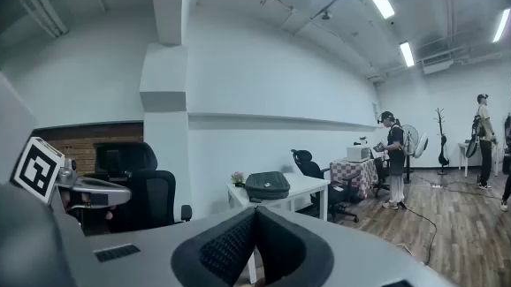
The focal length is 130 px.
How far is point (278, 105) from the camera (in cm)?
166.5
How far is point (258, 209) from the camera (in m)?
0.103
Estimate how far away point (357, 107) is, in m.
2.742
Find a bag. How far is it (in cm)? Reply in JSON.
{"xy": [258, 187], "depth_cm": 84.1}
